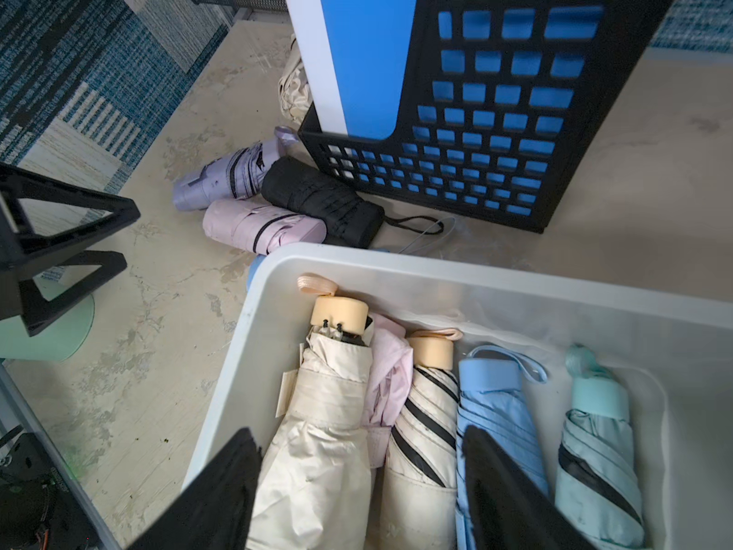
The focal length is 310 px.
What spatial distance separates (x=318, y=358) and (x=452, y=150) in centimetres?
19.1

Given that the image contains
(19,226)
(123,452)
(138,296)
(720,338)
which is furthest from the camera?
(138,296)

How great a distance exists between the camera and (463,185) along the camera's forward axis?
11.71 inches

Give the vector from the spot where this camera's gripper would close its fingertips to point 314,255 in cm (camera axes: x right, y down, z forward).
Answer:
(-3.4, -6.3, 11.3)

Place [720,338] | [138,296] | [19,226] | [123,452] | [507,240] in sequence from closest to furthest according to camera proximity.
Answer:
[720,338]
[19,226]
[507,240]
[123,452]
[138,296]

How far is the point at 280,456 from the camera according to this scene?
202mm

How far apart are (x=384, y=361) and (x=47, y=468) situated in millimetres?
477

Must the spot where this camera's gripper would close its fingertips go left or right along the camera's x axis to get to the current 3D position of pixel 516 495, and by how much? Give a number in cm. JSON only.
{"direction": "right", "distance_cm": 3.4}

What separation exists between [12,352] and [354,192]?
1.602ft

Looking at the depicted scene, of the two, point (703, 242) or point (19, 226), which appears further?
point (703, 242)

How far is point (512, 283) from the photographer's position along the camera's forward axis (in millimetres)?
169

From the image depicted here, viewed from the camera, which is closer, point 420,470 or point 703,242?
point 420,470

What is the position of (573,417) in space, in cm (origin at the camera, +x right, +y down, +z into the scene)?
(14.7, 9.4, 22.3)

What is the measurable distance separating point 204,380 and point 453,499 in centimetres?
30.1

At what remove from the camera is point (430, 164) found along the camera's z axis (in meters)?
0.290

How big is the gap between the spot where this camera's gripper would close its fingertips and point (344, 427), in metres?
0.127

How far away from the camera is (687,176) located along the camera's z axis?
0.294 meters

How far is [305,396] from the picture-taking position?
0.218 metres

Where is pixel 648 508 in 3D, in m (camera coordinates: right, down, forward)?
(0.181, 0.140, 0.204)

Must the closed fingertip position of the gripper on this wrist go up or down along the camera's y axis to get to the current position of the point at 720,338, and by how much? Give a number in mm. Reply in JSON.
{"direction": "up", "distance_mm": 22}

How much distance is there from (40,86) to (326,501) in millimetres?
677

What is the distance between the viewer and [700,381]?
7.35 inches

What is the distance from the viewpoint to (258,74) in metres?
0.530

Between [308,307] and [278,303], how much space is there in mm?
34

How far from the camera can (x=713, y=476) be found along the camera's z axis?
0.579 feet

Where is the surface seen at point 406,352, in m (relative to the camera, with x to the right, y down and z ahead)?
(0.032, 0.059, 0.253)

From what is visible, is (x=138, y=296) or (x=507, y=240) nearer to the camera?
(x=507, y=240)
